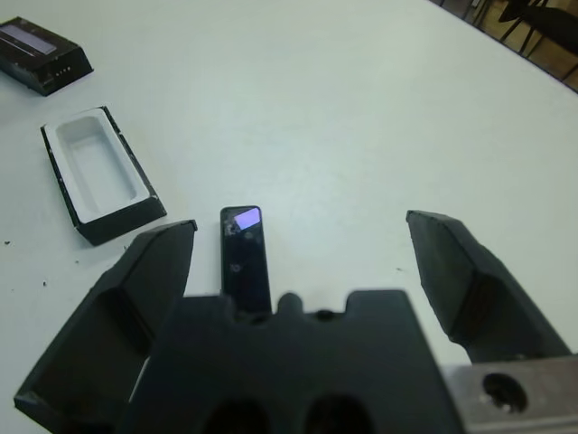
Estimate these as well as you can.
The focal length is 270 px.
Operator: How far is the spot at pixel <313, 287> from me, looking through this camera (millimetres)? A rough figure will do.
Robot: 177 millimetres.
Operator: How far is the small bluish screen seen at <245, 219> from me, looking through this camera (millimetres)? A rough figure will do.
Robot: 186 millimetres.
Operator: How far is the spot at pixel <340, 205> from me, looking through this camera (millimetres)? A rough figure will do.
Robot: 215 millimetres.
